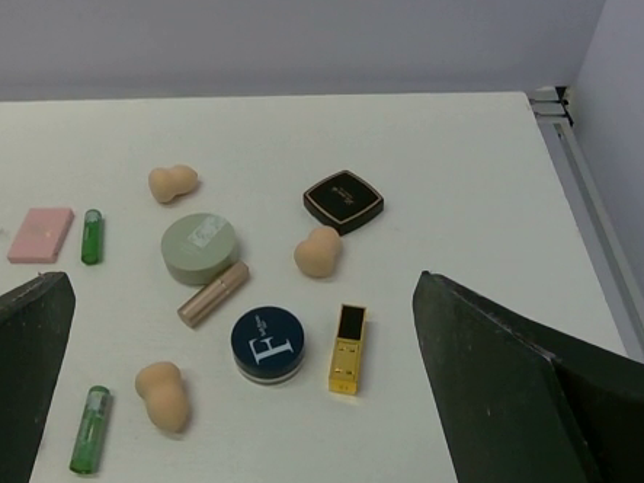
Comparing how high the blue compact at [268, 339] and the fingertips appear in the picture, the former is lower.
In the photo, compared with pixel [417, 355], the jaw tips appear higher.
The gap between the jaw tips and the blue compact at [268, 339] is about 0.349 m.
